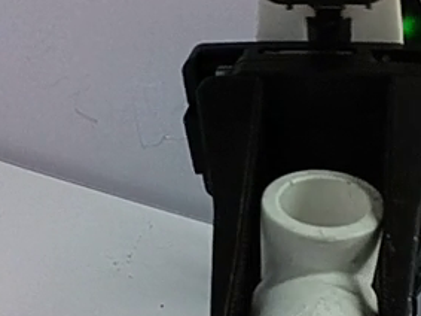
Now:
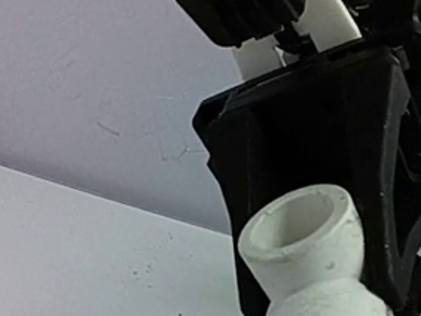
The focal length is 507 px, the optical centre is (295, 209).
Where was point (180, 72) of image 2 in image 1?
[160, 59]
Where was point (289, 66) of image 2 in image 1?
moved
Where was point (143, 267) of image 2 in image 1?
[123, 257]
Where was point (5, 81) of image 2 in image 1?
out of view
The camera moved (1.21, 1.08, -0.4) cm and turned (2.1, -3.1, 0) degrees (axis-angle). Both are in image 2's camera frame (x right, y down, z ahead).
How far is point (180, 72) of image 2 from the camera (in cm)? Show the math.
Same point in image 1: (160, 59)
Lens distortion: too large to triangulate
Depth by eye: about 73.2 cm
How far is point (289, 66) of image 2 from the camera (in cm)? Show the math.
Same point in image 1: it moved, so can't triangulate
Depth by eye: about 19.5 cm
